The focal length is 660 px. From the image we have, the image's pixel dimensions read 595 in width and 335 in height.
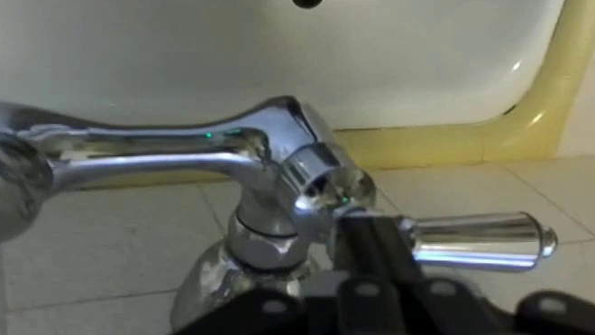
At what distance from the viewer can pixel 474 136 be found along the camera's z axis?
0.464 m

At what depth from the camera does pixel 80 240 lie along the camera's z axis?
314mm

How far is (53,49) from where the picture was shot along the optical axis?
1.545 feet

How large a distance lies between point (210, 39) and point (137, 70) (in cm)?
6.1

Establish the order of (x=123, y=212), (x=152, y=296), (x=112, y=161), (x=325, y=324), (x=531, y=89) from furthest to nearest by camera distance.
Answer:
1. (x=531, y=89)
2. (x=123, y=212)
3. (x=152, y=296)
4. (x=112, y=161)
5. (x=325, y=324)

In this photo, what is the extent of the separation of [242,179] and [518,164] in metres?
0.298

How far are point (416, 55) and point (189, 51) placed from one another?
0.169 metres

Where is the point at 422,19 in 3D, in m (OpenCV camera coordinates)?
(0.094, -0.112, 0.516)

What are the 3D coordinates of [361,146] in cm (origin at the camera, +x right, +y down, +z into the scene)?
(4.0, -1.3, 43.3)

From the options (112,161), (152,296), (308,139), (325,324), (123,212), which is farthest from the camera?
(123,212)

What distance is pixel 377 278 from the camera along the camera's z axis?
131 millimetres

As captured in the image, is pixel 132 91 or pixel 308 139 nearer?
pixel 308 139

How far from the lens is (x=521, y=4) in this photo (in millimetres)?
466

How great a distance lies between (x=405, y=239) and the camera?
0.154m

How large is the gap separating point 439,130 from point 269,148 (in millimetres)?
256

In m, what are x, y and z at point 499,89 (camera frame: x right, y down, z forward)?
(0.138, -0.053, 0.470)

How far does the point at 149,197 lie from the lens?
357mm

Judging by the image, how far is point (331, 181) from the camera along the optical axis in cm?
20.8

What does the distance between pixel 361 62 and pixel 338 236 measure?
349mm

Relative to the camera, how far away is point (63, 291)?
0.920 ft

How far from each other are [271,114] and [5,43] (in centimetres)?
30.8

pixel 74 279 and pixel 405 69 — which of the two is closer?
pixel 74 279

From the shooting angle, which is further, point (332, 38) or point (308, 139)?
point (332, 38)
